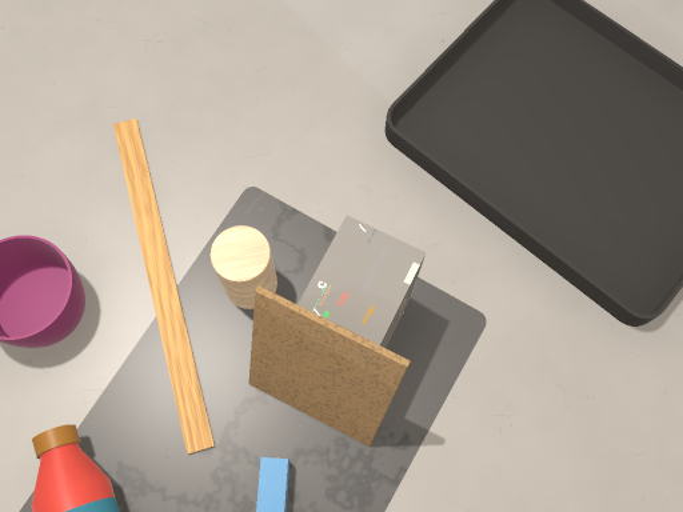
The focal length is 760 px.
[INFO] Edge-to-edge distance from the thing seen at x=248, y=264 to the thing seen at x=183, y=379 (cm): 3.6 cm
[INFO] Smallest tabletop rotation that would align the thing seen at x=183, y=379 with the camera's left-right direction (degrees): 73°
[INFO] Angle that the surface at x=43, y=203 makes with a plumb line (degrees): 90°
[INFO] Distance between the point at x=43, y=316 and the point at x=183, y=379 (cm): 12.2 cm
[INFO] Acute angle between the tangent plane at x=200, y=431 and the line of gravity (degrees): 90°
